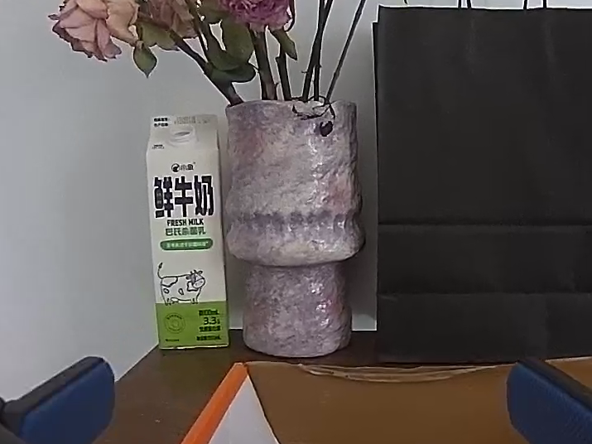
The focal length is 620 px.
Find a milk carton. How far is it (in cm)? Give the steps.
Pixel: (181, 147)
Edge pixels: (181, 116), (193, 346)
Apparent span = √((193 − 181)² + (346 − 116)²) = 230 px
Physical span ≈ 23.7 cm
Depth = focal length × physical span / apparent span = 620 × 23.7 / 230 = 63.9 cm
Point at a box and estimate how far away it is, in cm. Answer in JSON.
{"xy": [328, 427], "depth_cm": 37.7}
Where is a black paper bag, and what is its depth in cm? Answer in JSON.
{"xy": [512, 120], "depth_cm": 54.0}
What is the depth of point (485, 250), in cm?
55.0
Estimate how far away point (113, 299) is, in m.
0.732
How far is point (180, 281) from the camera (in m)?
0.608
